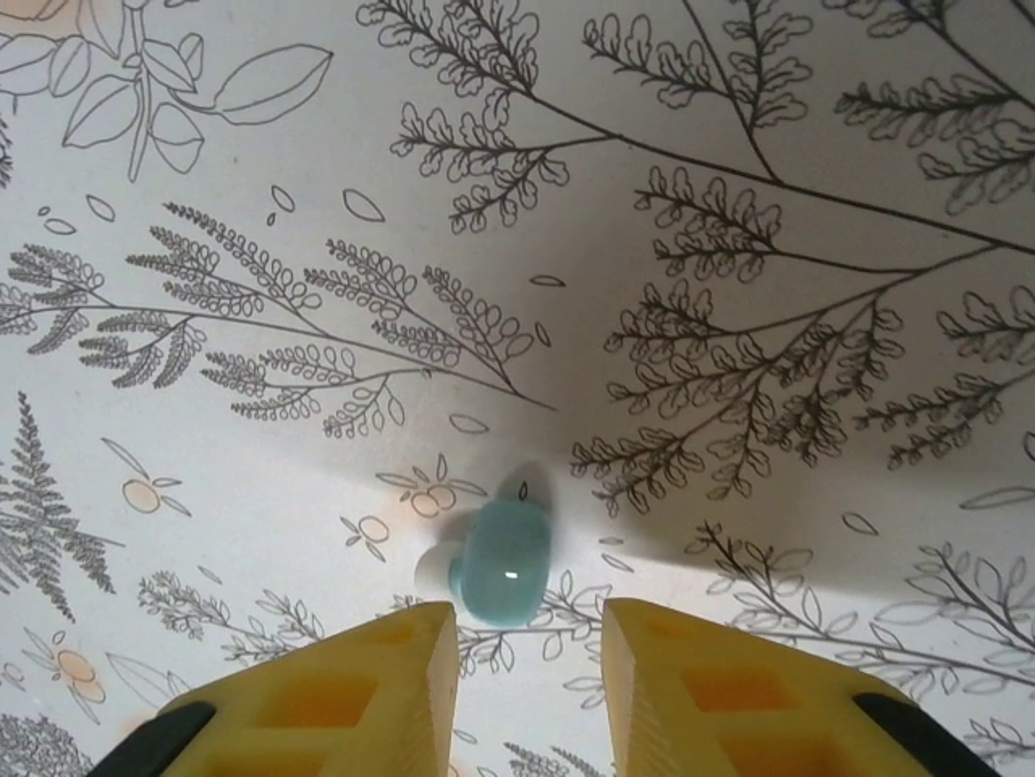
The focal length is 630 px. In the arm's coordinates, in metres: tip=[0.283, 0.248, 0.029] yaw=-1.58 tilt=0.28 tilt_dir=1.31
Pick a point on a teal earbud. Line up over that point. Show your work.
Teal earbud: at (505, 559)
Going straight down, the gripper lands at: (541, 596)
Error right in the picture ≈ -0.005 m
Error up in the picture ≈ 0.007 m
Picture right, in the arm's axes = (cos(yaw), sin(yaw)) = (cos(-1.58), sin(-1.58)) = (-0.009, -1.000)
Picture up, in the arm's axes = (-sin(yaw), cos(yaw)) = (1.000, -0.009)
Move = error right × picture right + error up × picture up = -0.005 × (-0.009, -1.000) + 0.007 × (1.000, -0.009) = (0.007, 0.005) m
Goal = tip + move = (0.283, 0.248) + (0.007, 0.005) = (0.290, 0.253) m
Distance to move = √(0.007² + 0.005²) = 0.009 m
Lined up already (within 0.02 m)? 0.009 < 0.02, so yes
